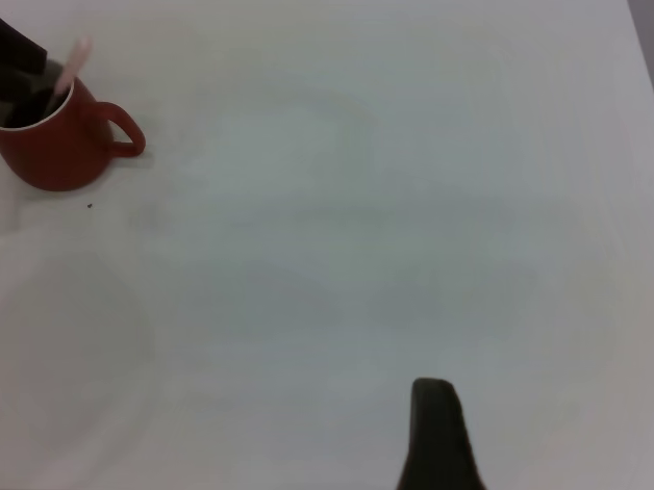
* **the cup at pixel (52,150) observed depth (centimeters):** 38.8
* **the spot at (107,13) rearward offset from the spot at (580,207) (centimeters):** 8.6
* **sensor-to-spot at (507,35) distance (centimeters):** 47.3
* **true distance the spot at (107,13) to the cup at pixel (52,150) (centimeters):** 16.0
